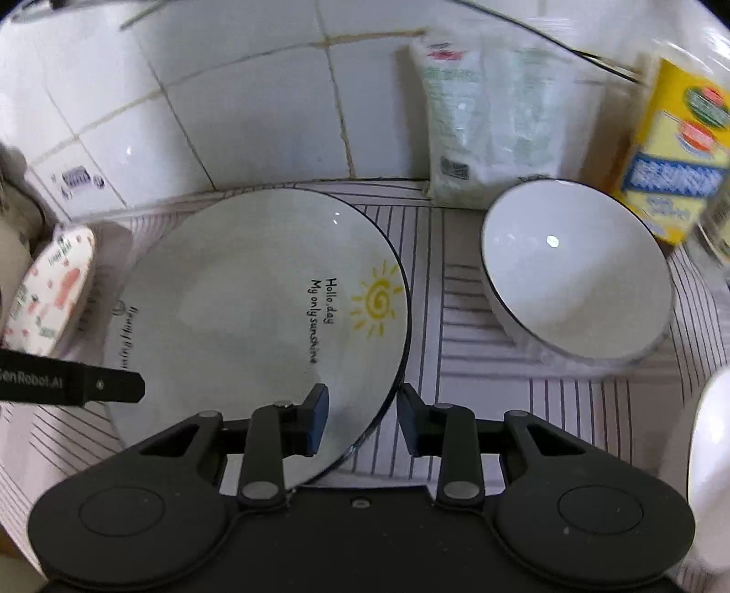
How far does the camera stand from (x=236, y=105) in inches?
9.13

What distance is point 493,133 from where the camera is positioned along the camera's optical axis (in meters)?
0.177

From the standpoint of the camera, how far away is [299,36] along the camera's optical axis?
17.7 cm

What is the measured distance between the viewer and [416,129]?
24.1 centimetres

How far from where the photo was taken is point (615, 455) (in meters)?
0.148

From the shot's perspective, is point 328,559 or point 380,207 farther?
point 380,207

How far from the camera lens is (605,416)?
16.1cm

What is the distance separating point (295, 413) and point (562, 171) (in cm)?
28.7

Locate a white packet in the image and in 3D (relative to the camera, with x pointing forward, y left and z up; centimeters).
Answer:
(484,119), at (17.4, -7.5, 12.1)

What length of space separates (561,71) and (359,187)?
191mm

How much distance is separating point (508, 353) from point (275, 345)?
0.138 metres

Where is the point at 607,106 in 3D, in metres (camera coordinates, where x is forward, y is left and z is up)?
(0.173, -0.191, 0.163)

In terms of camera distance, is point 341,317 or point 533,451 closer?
point 533,451

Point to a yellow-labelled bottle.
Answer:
(675, 151)

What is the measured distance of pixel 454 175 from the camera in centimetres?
21.3

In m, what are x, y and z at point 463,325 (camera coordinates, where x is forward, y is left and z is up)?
(0.205, -0.063, -0.006)

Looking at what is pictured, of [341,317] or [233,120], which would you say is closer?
[341,317]

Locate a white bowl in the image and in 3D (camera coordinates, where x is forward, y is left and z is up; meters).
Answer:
[575,269], at (0.188, -0.138, 0.030)

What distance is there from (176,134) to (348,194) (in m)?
0.182

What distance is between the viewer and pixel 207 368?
18.7 centimetres
